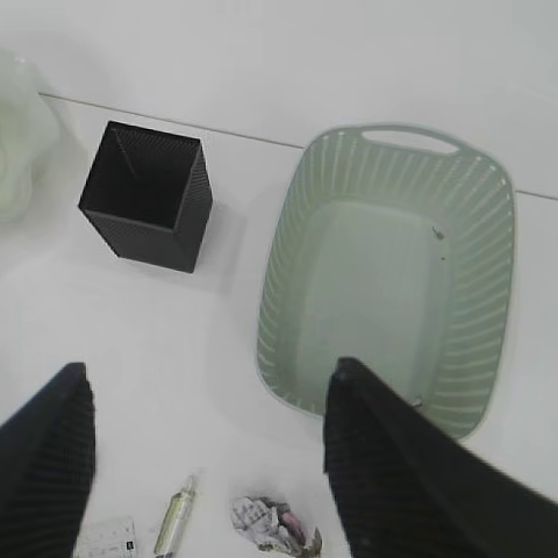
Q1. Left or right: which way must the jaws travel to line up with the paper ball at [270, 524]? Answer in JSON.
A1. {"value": "right"}

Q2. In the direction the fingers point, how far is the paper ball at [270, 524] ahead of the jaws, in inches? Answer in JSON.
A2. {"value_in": 7.8}

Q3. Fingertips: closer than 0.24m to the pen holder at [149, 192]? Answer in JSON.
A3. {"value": false}

